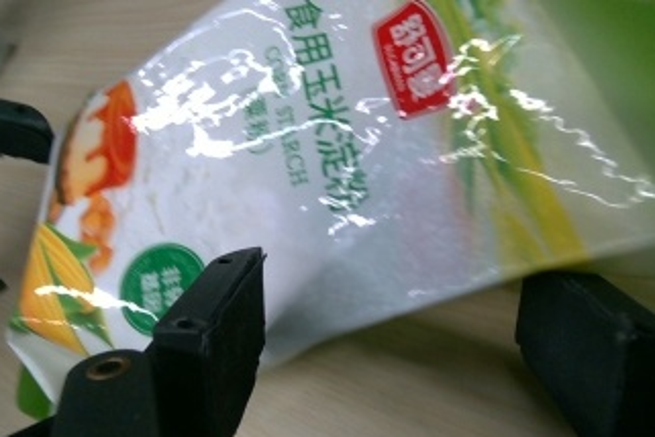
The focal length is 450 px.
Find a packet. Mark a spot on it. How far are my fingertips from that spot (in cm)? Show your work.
Where the fingertips would meet: pixel (383, 270), depth ~ 11.2 cm
Packet: pixel (382, 137), depth ~ 11.5 cm
Forward = object depth - fingertip depth = 11.5 - 11.2 = 0.3 cm
Right of the fingertips ~ 0.0 cm
Down from the fingertips ~ -3.4 cm
Distance = sqrt(forward**2 + right**2 + down**2) = sqrt(0.3**2 + 0.0**2 + (-3.4)**2) = 3.4 cm
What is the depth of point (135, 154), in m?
0.133
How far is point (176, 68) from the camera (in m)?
0.138
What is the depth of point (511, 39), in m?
0.106
